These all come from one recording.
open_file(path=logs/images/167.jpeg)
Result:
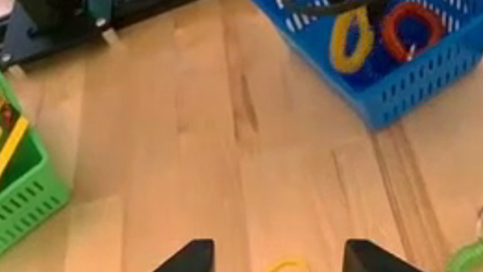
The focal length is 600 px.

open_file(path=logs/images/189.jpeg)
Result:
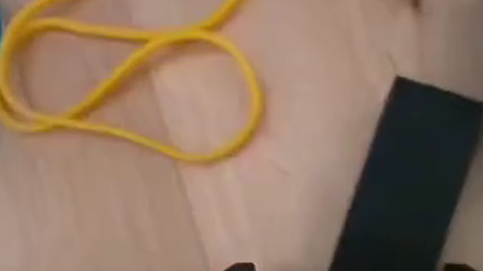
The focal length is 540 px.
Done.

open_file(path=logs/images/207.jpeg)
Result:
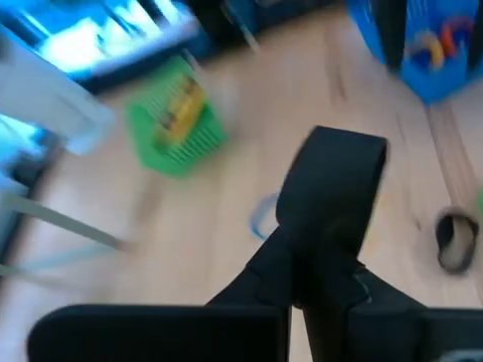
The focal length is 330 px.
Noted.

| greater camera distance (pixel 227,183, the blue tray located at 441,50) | pixel 227,183 |
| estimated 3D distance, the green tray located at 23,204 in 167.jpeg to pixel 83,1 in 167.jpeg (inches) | 10 |
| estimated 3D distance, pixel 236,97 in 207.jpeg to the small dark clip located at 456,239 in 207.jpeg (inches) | 13 |
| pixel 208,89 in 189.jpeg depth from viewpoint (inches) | 5 |
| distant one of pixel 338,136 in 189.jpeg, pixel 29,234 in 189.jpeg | pixel 29,234 in 189.jpeg |
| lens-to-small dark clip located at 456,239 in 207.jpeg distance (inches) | 10 |
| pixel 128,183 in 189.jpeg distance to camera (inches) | 5 |
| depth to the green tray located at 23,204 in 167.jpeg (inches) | 17 |
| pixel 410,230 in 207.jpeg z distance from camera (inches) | 11 |
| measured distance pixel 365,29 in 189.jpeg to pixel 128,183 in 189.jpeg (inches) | 3 |
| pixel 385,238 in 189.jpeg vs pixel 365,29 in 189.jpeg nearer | pixel 385,238 in 189.jpeg |
